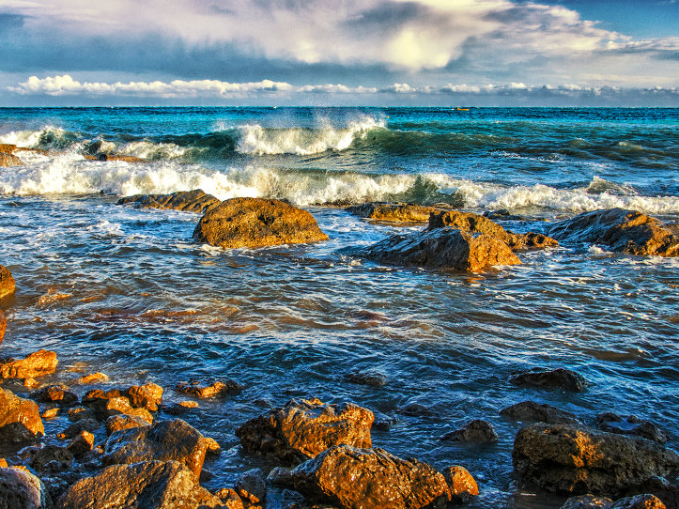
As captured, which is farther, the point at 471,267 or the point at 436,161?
the point at 436,161

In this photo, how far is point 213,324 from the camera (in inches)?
205

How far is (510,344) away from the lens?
5.07m

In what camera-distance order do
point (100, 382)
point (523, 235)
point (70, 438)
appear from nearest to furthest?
1. point (70, 438)
2. point (100, 382)
3. point (523, 235)

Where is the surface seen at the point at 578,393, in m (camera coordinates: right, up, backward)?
(1.50, -0.89, -4.20)

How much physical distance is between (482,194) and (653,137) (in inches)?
602

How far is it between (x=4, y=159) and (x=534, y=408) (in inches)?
692

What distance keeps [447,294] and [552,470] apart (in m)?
3.34

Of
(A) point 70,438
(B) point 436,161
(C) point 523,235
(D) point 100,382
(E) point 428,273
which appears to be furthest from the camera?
(B) point 436,161

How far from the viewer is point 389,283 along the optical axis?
673 cm

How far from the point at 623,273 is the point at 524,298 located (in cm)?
179

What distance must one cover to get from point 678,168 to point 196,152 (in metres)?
15.6

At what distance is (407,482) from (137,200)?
10362mm

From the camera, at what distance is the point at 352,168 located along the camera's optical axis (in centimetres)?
1898

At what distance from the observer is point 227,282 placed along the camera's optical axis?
6.48 m

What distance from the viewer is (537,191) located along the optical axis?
14160mm

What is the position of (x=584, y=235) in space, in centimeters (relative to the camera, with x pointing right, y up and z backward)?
(341, 27, -932)

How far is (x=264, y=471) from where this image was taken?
3.03 m

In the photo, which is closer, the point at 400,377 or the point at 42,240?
the point at 400,377

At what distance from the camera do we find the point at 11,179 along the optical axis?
13.8 metres

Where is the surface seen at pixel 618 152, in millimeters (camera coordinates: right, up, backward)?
(8863, 3281, -21425)

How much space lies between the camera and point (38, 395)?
12.1 feet

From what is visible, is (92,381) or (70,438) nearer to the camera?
(70,438)
